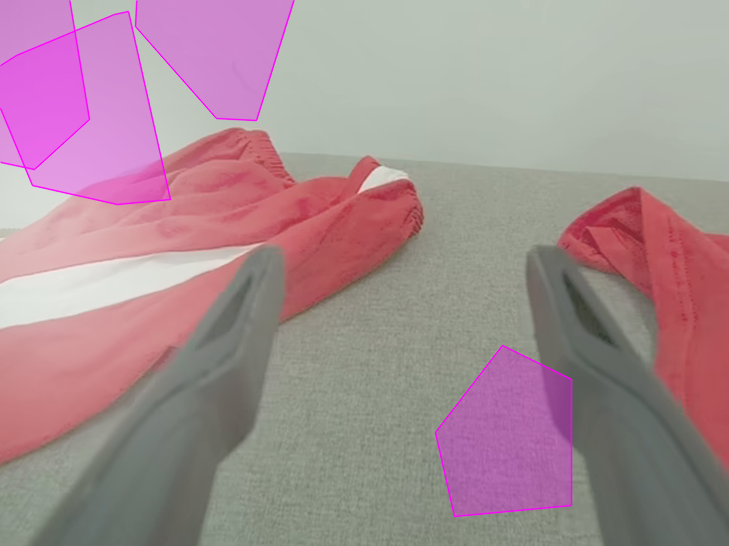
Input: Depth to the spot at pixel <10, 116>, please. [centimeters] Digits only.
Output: 70.6
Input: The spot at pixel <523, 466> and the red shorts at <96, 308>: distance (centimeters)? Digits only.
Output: 20.1
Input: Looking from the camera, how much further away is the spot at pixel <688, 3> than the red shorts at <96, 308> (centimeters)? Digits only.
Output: 24.0
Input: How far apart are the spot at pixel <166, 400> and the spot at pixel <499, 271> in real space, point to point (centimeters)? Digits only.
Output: 26.6
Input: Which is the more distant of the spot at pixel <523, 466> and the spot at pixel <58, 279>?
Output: spot at pixel <58, 279>
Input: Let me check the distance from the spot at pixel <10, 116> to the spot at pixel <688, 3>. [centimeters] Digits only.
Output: 73.6
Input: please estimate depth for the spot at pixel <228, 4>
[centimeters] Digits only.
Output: 60.3
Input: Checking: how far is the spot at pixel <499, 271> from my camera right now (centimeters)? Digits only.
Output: 32.7
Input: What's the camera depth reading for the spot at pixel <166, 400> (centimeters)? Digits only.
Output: 7.9
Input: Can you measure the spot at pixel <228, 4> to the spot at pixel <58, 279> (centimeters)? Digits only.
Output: 40.6
